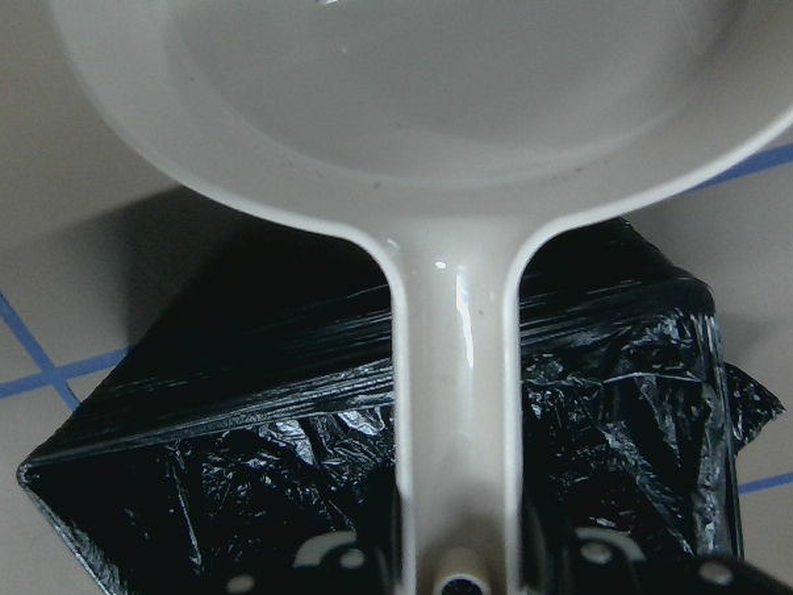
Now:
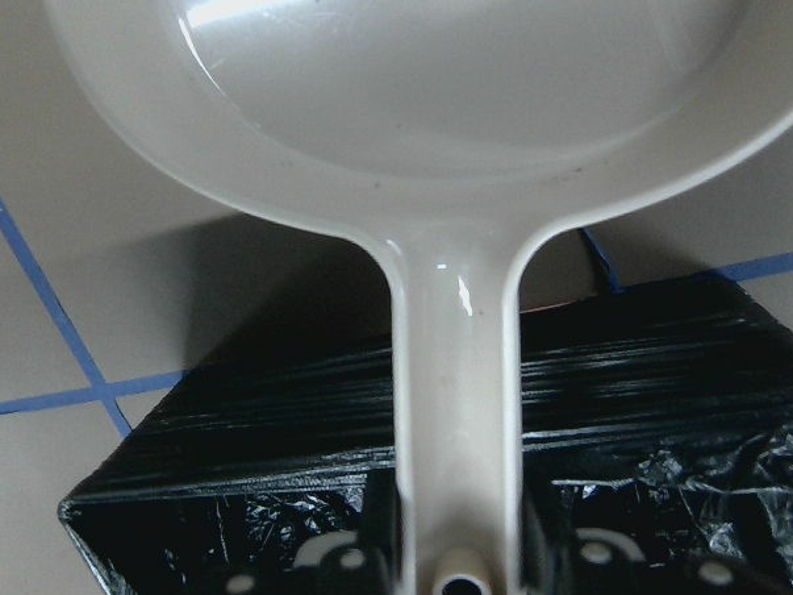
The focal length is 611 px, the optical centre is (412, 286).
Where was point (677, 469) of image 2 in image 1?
[559, 368]
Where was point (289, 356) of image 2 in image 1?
[226, 321]
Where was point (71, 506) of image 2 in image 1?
[29, 469]
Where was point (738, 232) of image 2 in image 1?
hidden
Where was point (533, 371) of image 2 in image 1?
hidden
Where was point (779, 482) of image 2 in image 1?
[640, 368]
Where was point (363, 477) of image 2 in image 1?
[292, 407]
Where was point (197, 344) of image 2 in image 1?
[139, 320]
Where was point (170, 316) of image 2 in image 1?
[110, 296]
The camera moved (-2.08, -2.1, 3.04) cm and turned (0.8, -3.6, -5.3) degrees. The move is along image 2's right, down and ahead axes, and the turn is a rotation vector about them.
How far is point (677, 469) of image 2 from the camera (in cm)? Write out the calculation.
Same point in image 1: (559, 368)
Lens distortion: small
Corrected for the turn = (559, 368) rotated by (-0.8, 3.6, 5.3) degrees = (592, 393)
Shift in x = 592 - 677 = -85 px
Pixels from centre = 592 - 412 = 180 px
Depth = (focal length × move right - pixels from centre × move ahead) / shift = (611 × (-2.08) - 180 × 3.04) / (-85) = (-1270.88 - 547.2) / (-85) = -1818.08 / (-85) = 21.4 cm
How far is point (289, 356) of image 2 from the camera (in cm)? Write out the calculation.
Same point in image 1: (226, 321)
Lens distortion: small
Corrected for the turn = (226, 321) rotated by (-0.8, 3.6, 5.3) degrees = (264, 314)
Shift in y = 314 - 356 = -42 px
Pixels from centre = 314 - 286 = 28 px
Depth = (focal length × move down - pixels from centre × move ahead) / shift = (611 × (-2.1) - 28 × 3.04) / (-42) = (-1283.1 - 85.12) / (-42) = -1368.22 / (-42) = 32.6 cm
